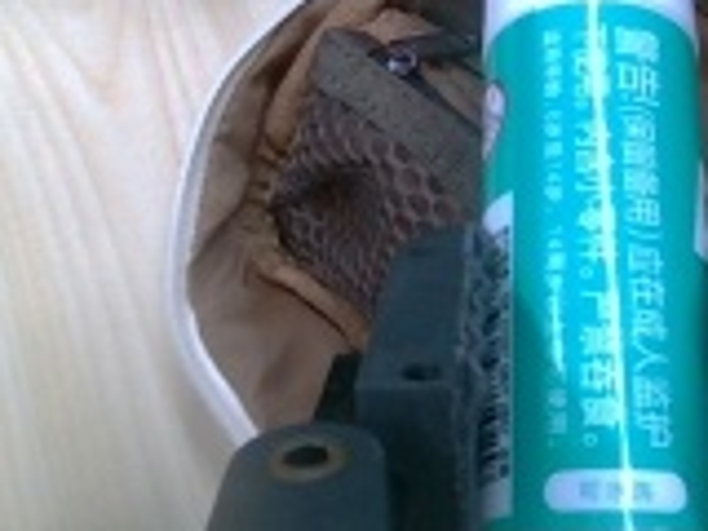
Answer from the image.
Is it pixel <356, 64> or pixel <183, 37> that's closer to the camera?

pixel <356, 64>

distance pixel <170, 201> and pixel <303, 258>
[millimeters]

46 mm

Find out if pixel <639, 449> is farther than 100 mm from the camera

nope

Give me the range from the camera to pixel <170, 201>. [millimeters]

219 mm

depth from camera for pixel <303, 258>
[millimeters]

187 mm

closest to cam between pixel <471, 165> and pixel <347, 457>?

pixel <347, 457>

